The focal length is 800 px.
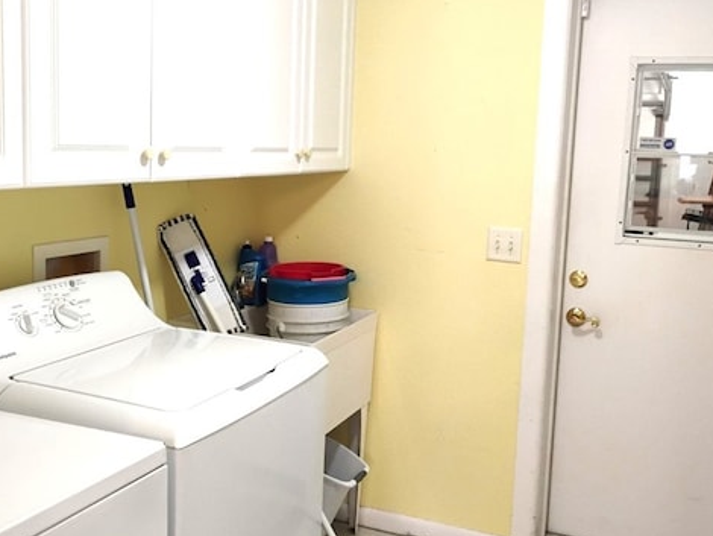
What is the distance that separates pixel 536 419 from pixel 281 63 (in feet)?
4.62

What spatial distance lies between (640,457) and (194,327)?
1.53 meters

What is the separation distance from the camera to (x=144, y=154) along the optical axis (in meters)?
1.73

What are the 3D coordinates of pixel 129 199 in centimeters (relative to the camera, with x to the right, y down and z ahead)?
(-61, -18, 212)

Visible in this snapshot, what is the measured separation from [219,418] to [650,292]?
165 cm

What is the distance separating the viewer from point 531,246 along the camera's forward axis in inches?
102

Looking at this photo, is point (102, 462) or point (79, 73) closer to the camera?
point (102, 462)

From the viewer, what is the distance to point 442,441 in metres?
2.81

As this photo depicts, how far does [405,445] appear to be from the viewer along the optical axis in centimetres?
286

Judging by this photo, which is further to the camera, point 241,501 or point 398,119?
point 398,119

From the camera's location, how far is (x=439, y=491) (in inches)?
112

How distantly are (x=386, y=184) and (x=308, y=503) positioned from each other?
1.24 metres

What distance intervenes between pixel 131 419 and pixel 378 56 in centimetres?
169

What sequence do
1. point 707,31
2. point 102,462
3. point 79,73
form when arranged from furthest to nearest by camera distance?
point 707,31 → point 79,73 → point 102,462

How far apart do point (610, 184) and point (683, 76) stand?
397 millimetres

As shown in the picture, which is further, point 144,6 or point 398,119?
point 398,119

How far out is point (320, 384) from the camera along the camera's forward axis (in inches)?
74.7

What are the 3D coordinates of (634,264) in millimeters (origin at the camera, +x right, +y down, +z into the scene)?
(904, -11, 2604)

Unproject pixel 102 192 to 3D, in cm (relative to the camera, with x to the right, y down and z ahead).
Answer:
(-69, -21, 215)

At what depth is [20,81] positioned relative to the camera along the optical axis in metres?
1.41

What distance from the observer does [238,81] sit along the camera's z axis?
82.1 inches

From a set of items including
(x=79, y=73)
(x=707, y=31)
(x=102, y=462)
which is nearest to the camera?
(x=102, y=462)

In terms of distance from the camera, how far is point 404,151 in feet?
8.95
